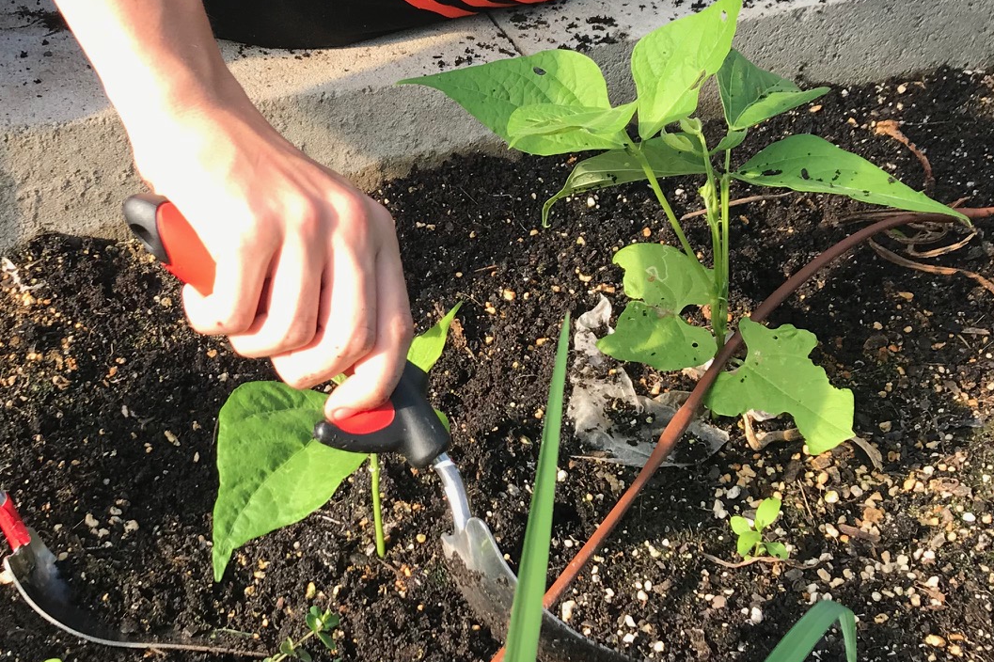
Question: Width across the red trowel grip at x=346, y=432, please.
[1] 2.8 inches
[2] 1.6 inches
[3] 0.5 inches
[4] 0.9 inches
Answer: 2

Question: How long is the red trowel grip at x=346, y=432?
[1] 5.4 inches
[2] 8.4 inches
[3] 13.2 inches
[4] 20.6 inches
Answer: 1

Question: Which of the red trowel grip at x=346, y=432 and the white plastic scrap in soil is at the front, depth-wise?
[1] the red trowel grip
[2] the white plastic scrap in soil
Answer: 1

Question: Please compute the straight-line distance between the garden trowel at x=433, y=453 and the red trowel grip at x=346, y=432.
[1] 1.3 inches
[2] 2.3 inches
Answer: 1

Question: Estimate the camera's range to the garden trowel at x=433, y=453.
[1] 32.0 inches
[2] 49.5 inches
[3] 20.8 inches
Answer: 3

